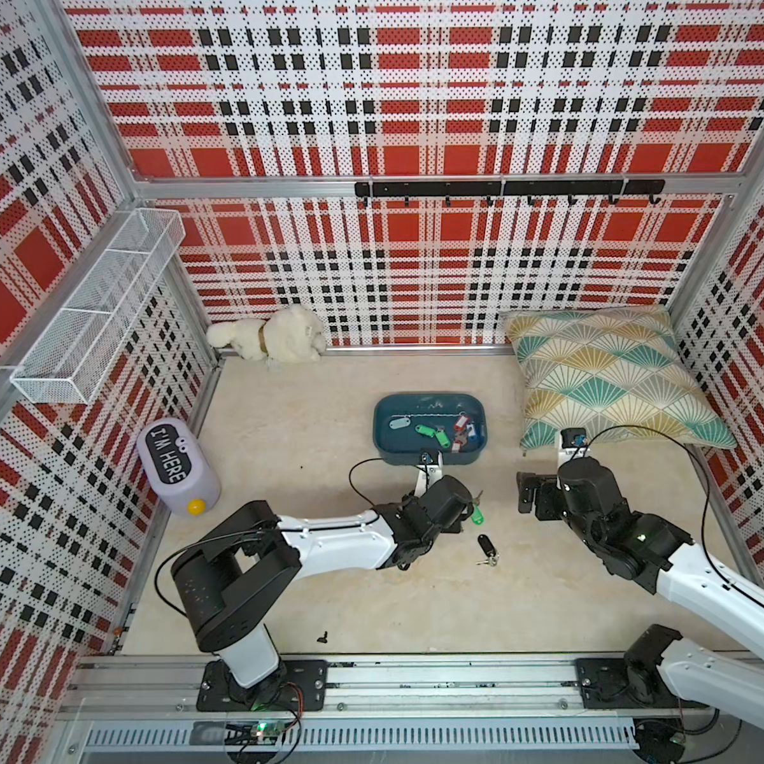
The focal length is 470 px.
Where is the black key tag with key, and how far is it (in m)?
(486, 545), 0.902 m
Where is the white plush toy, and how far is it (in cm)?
(291, 335), 112.9 cm
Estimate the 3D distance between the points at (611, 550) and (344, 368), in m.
0.822
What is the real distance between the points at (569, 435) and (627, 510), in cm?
13.8
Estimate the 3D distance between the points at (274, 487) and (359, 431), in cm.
22.2
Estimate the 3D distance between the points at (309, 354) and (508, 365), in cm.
51.3
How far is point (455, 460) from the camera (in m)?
1.034
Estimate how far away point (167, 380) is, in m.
1.067
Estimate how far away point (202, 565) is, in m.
0.476
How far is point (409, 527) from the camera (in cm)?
67.2
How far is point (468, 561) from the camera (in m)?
0.883
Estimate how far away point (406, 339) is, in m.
1.273
